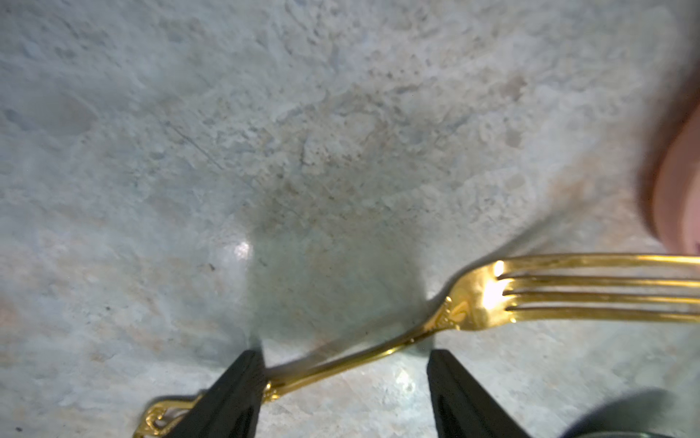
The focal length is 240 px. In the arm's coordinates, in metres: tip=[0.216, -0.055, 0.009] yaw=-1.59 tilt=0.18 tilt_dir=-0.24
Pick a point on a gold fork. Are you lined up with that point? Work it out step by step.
Gold fork: pixel (499, 294)
Where the gripper would land: (346, 356)
Gap right in the picture ≈ 0.057 m
Gap up in the picture ≈ 0.026 m
Picture right, in the arm's axes = (cos(yaw), sin(yaw)) = (cos(-1.59), sin(-1.59)) = (-0.019, -1.000)
Picture up, in the arm's axes = (-sin(yaw), cos(yaw)) = (1.000, -0.019)
Move = gap right × picture right + gap up × picture up = 0.057 × (-0.019, -1.000) + 0.026 × (1.000, -0.019) = (0.025, -0.057) m
Goal = tip + move = (0.216, -0.055) + (0.025, -0.057) = (0.241, -0.112) m
Length of the move = √(0.025² + (-0.057)²) = 0.062 m
Lined up (within 0.02 m)? 0.062 ≥ 0.02, so no
